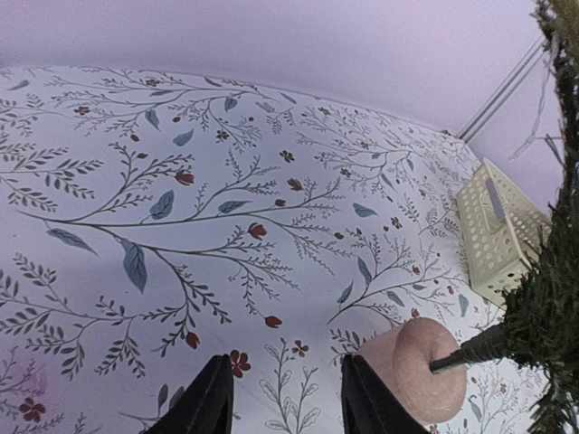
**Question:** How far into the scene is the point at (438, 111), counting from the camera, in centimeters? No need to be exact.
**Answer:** About 63 cm.

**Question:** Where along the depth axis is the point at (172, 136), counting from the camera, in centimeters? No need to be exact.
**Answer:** About 27 cm.

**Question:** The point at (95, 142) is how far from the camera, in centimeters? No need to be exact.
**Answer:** About 22 cm.

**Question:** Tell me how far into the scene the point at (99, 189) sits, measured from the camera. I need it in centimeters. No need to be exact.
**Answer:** About 20 cm.

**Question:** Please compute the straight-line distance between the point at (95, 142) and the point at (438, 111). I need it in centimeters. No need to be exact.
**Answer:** About 68 cm.

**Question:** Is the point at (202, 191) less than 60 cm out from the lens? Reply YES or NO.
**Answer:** YES.

